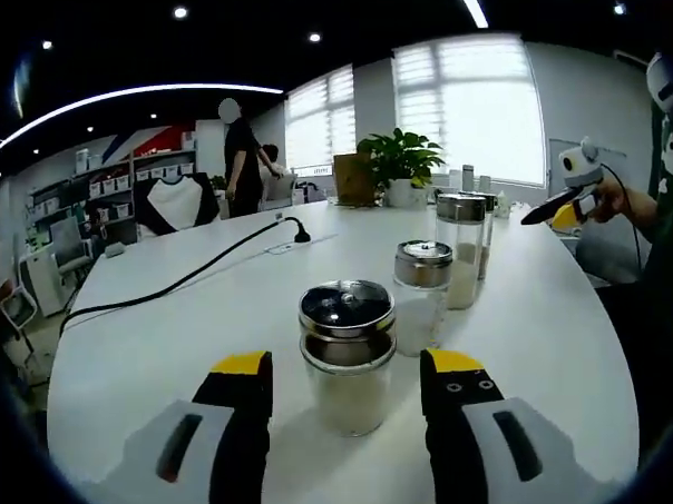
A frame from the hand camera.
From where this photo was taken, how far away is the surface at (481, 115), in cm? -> 175.4 centimeters
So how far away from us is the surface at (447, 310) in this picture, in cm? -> 23.1 centimeters
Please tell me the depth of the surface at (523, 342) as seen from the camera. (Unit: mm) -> 158 millimeters
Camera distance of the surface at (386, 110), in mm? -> 2458 millimeters
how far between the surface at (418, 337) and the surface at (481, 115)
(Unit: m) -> 2.594 meters
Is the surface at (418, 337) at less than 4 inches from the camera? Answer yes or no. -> no
